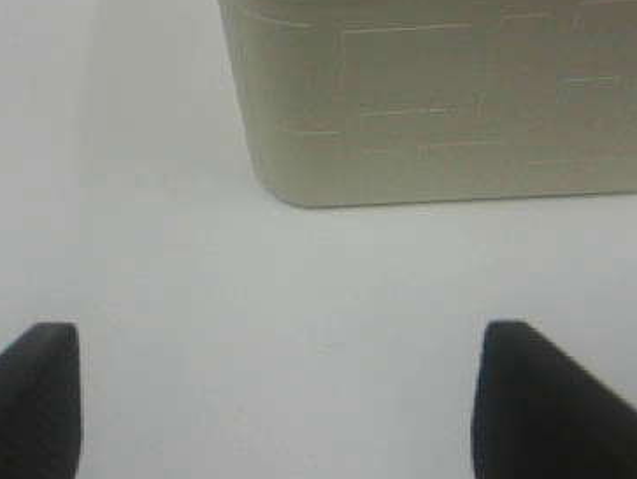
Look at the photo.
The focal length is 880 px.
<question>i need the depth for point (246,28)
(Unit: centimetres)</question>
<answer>That's 32.1 centimetres.</answer>
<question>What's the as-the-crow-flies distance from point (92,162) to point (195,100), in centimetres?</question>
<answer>It comes to 6.4 centimetres.</answer>
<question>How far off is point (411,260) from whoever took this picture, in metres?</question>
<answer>0.405 metres from the camera.</answer>
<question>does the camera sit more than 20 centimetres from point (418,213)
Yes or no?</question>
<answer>yes</answer>
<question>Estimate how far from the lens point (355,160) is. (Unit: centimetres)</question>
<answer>Its depth is about 38.1 centimetres.</answer>
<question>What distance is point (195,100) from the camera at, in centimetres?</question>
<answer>It's 45.9 centimetres away.</answer>
